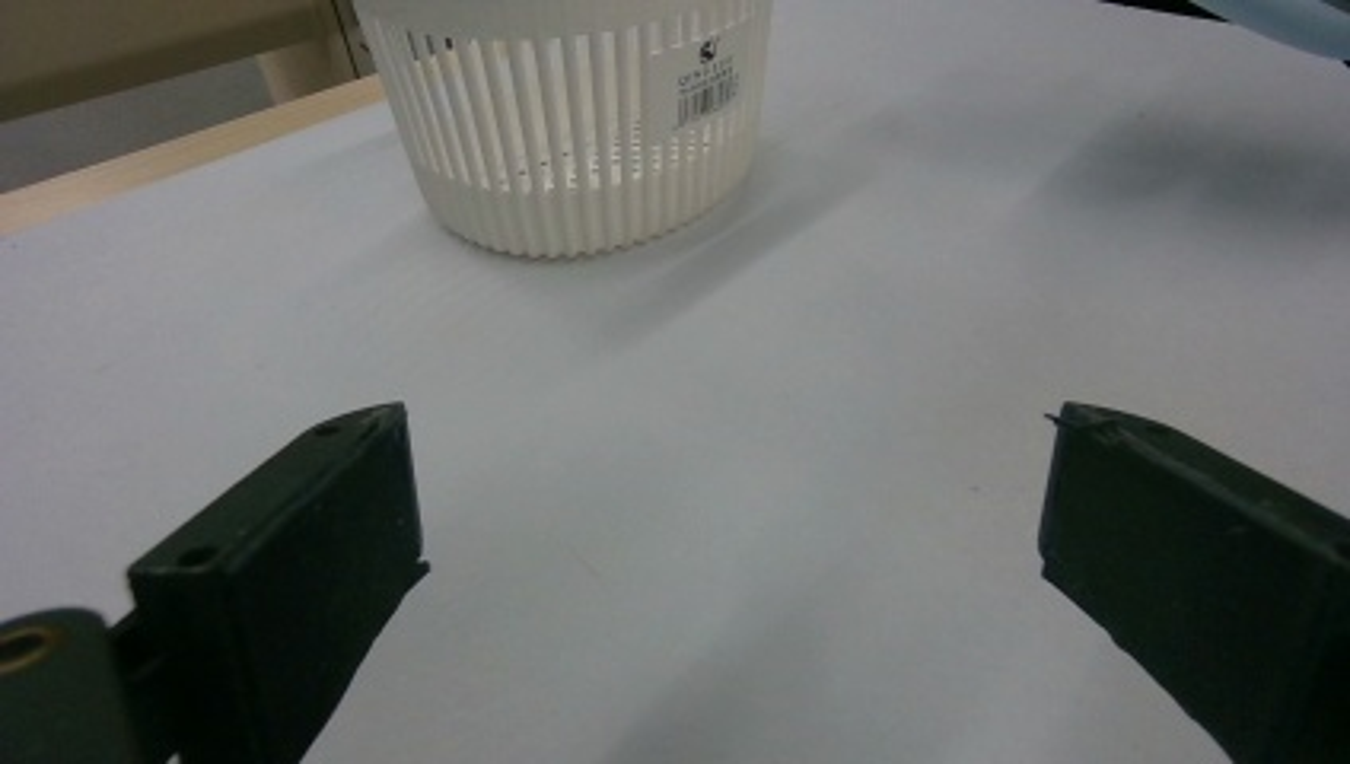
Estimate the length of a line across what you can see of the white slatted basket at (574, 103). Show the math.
Physical size ≈ 13.3 cm
Edge pixels: (399, 128), (756, 128)
Size in the image = 756 − 399 = 357 px
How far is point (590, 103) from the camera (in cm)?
21.9
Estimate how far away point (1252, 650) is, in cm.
6.5
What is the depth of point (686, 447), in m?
0.20
